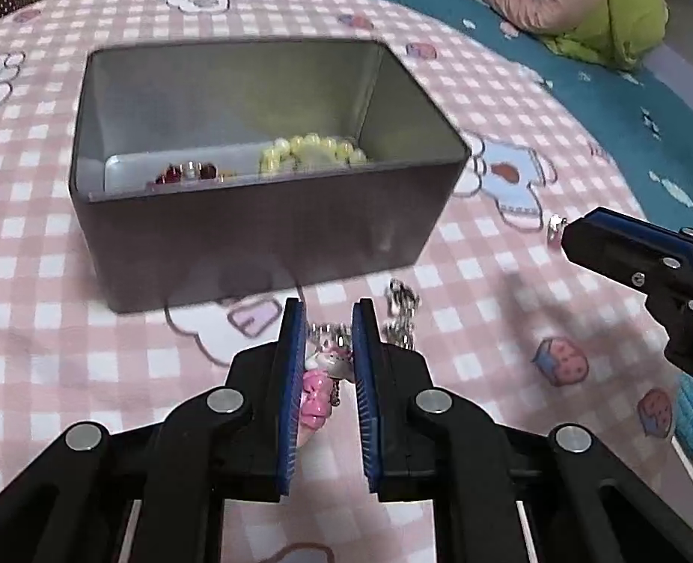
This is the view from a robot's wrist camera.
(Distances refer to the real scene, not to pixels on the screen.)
<question>The point at x=301, y=525 is how far from the point at x=206, y=440? A rough figure will do. Spell it out.</question>
<answer>nine centimetres</answer>
<question>The point at x=658, y=95 is how far from the point at x=426, y=375? A rough figure will do. Spell it out.</question>
<answer>one hundred sixty-eight centimetres</answer>
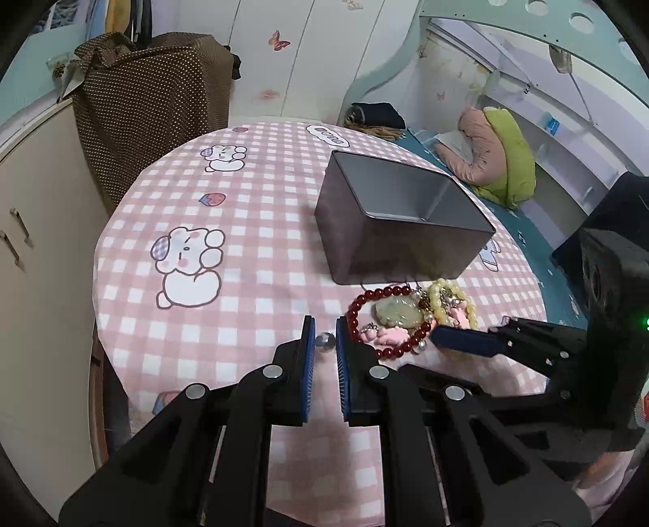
<question>The point at x=511, y=197 is how far from the point at x=396, y=227? A rough figure will do. Spell it out.</question>
<answer>one hundred fifty-three centimetres</answer>
<question>The point at x=123, y=175 is how far from the point at x=468, y=120? A rough figure will do. Spell it out.</question>
<answer>one hundred eighty-three centimetres</answer>
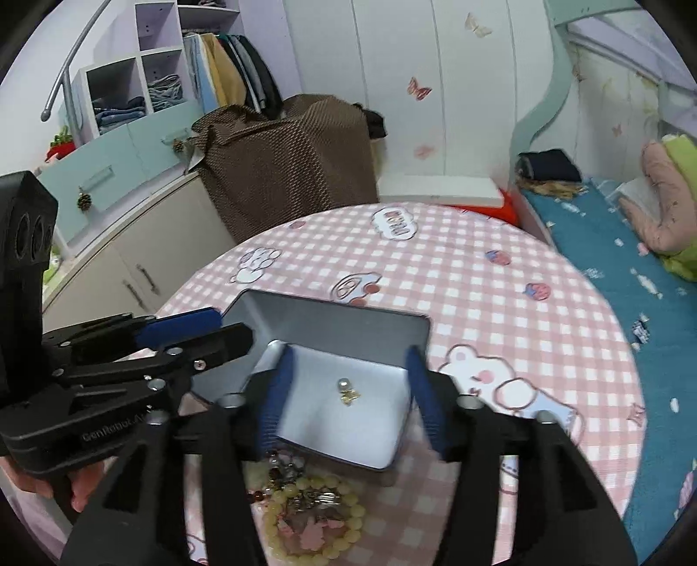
<question>The point at x=274, y=273 is how far from the point at x=201, y=196? A rough figure will do. Spell it out.</question>
<answer>seventy-seven centimetres</answer>
<question>The point at x=251, y=95 is how far from the point at x=444, y=335? A rough figure will do. Spell it out.</question>
<answer>one hundred thirty-one centimetres</answer>
